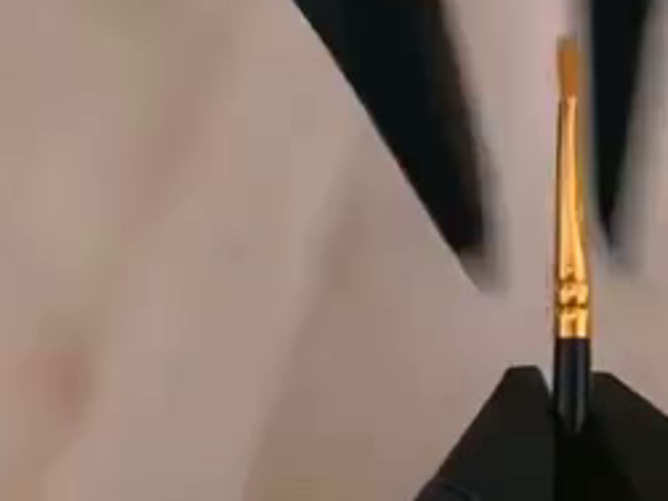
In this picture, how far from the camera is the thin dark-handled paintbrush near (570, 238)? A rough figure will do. approx. 4 inches
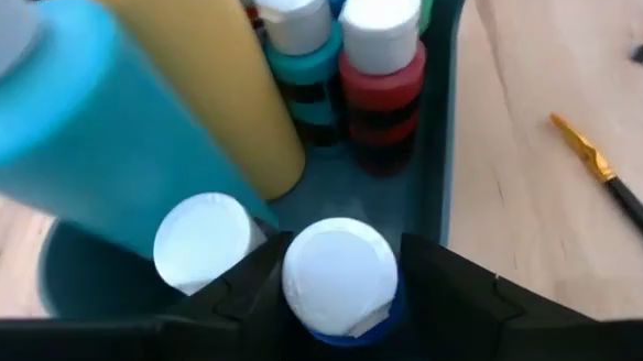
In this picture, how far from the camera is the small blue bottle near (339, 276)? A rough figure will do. approx. 3 inches
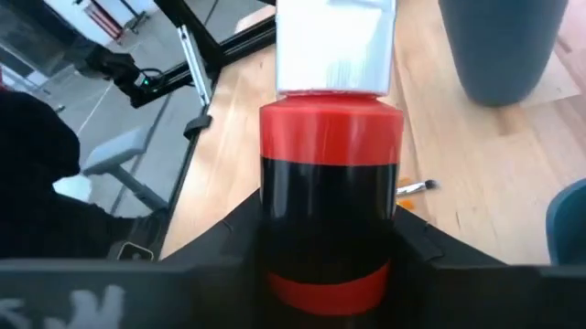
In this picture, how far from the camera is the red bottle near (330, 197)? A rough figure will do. approx. 3 inches
